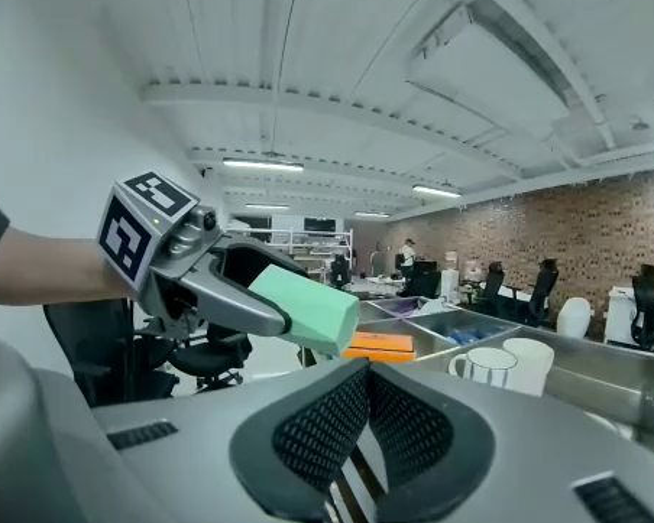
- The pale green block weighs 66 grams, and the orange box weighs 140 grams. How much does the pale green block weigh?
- The pale green block weighs 66 grams.
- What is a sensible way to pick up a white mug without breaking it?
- Grip it gently but securely by its handle or side, and avoid knocking it against anything hard.
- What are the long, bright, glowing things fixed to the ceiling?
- They are ceiling lights.
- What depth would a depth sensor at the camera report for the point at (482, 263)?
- 3.68 meters
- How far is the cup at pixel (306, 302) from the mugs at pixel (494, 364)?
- 0.27 meters
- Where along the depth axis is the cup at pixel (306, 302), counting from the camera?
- 0.18 meters
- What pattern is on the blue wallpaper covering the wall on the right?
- That wall isn't covered in blue wallpaper; it is brownish and looks like brick.
